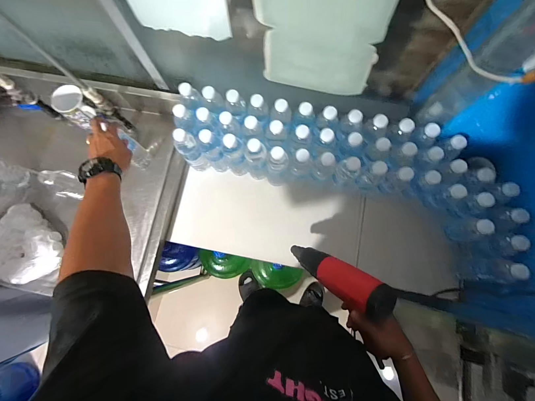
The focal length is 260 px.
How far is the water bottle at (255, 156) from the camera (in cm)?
72.4
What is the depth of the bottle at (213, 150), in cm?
73.9
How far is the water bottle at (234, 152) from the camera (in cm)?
73.7
